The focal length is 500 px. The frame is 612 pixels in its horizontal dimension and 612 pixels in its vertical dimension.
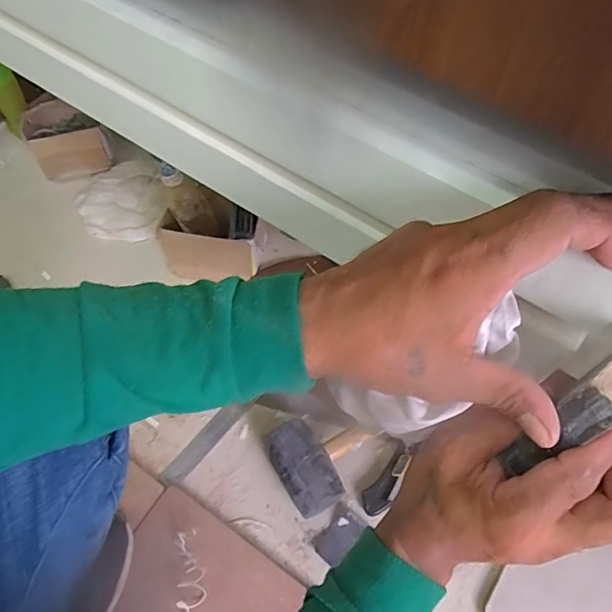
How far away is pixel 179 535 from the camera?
616mm

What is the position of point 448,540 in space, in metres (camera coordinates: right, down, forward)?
(0.082, 0.135, 0.286)

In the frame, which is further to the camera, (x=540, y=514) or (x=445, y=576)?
(x=445, y=576)

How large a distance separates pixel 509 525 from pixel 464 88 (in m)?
0.218

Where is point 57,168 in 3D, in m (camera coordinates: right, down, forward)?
(-0.458, -0.254, 0.915)

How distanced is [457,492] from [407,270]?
0.140 meters

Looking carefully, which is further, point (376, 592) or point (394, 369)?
point (376, 592)

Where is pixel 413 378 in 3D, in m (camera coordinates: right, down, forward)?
(0.054, 0.036, 0.248)

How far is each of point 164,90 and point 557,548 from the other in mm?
382

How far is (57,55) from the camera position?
41.3 centimetres

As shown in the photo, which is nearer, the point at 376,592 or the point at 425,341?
the point at 425,341

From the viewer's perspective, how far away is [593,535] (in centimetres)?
26.1

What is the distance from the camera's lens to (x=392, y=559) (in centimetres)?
30.8

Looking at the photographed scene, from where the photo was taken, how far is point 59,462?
0.343 m

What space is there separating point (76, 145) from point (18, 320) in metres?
0.759

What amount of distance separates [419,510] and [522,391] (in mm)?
104

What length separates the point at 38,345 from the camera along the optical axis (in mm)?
267

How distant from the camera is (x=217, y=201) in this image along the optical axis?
82.6 cm

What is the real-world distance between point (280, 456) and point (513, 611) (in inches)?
13.37

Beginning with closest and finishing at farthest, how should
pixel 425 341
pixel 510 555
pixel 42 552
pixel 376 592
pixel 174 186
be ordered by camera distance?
pixel 425 341 < pixel 510 555 < pixel 376 592 < pixel 42 552 < pixel 174 186

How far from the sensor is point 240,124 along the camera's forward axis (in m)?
0.328

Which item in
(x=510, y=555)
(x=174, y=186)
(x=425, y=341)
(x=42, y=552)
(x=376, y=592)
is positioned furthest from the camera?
(x=174, y=186)

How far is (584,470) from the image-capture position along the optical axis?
0.247m
